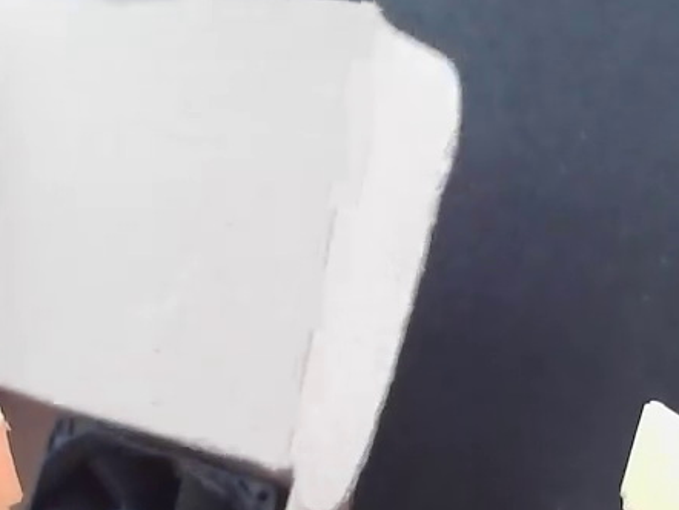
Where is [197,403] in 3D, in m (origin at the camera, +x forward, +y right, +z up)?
(0.229, -0.039, -0.041)

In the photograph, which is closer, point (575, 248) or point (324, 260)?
point (324, 260)

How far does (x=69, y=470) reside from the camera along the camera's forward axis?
11.56 inches

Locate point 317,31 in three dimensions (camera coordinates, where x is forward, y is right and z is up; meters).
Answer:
(0.228, -0.006, 0.062)

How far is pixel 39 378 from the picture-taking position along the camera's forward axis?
0.240 meters

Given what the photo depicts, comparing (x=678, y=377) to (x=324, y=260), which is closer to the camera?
(x=324, y=260)

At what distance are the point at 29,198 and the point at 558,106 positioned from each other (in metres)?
0.216

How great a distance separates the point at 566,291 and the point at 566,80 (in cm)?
9.4

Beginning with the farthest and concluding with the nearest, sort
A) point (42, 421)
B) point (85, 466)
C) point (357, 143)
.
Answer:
point (42, 421)
point (85, 466)
point (357, 143)

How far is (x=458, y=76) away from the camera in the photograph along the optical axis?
354 mm

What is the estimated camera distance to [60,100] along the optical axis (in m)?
0.245

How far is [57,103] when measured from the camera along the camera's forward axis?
24.6cm

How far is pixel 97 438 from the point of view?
11.54 inches

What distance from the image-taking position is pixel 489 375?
31.5 centimetres

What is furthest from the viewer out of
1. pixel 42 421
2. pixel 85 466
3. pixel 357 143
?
pixel 42 421

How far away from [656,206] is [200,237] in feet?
0.629

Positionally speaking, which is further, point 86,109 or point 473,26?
point 473,26

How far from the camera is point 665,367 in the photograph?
0.304 metres

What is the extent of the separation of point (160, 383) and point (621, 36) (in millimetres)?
251

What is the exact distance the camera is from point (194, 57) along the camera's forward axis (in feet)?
0.775

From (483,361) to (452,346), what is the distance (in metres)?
0.013

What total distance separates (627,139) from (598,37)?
51mm

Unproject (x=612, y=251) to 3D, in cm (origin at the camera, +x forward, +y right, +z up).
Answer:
(32.1, 10.8, 0.2)
